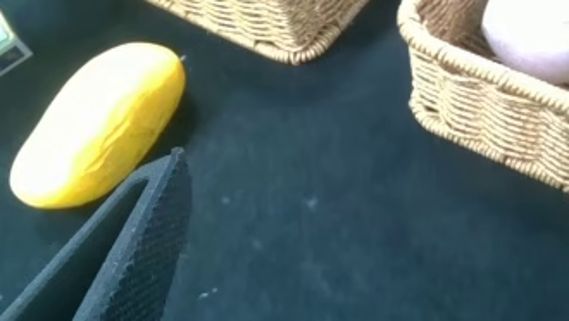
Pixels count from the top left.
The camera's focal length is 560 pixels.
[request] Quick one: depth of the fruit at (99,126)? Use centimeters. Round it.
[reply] 33 centimeters.
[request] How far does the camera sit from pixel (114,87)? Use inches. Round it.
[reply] 13 inches.
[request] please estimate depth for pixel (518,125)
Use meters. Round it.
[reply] 0.25 meters.
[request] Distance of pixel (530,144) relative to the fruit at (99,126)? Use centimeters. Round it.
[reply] 23 centimeters.
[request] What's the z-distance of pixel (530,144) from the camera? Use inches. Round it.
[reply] 10 inches.
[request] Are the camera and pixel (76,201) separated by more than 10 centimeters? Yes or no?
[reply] Yes.
